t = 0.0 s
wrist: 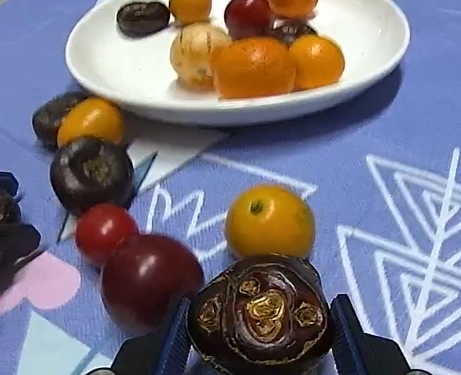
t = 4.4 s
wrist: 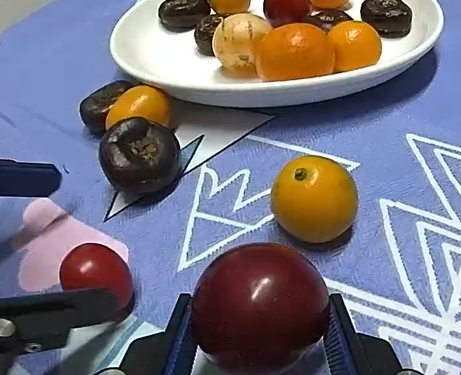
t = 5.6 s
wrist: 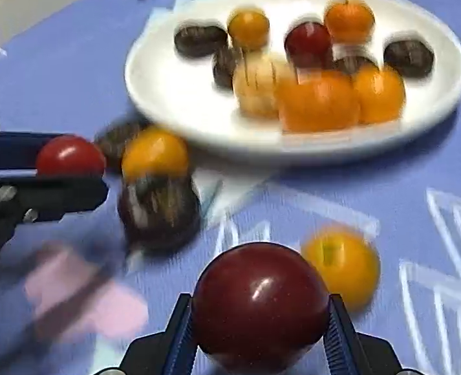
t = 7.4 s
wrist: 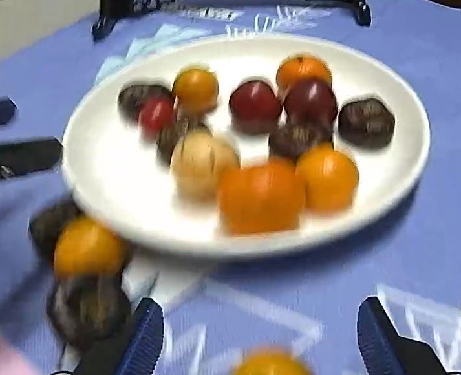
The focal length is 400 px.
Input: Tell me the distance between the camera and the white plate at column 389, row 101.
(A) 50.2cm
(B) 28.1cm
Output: (B)
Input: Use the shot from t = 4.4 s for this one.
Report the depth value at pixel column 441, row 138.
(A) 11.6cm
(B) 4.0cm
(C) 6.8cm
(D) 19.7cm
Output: (D)
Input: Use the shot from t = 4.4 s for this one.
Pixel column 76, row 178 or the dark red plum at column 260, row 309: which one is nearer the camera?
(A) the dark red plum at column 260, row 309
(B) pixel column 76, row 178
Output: (A)
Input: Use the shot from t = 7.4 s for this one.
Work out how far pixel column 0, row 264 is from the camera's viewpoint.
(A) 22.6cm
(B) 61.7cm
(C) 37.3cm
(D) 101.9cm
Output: (A)
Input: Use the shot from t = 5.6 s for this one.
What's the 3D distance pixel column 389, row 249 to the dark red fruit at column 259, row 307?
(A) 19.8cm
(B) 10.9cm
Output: (B)
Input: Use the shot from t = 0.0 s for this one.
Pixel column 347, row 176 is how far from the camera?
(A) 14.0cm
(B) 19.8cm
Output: (B)
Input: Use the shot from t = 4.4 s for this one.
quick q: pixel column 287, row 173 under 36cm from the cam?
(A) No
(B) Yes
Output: (B)
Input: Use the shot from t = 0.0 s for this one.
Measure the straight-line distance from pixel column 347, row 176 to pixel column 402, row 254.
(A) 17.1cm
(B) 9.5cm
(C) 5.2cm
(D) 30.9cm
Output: (C)
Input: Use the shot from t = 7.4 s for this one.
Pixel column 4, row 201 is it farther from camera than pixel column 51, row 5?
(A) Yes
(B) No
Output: (B)
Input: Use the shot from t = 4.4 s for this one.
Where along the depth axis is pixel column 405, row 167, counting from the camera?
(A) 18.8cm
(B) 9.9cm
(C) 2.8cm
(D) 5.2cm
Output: (A)
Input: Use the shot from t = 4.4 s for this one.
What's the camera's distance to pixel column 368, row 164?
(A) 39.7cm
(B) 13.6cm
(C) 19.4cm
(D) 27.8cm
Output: (C)
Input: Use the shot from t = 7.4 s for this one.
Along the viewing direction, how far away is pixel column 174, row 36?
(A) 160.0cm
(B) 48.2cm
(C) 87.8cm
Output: (B)
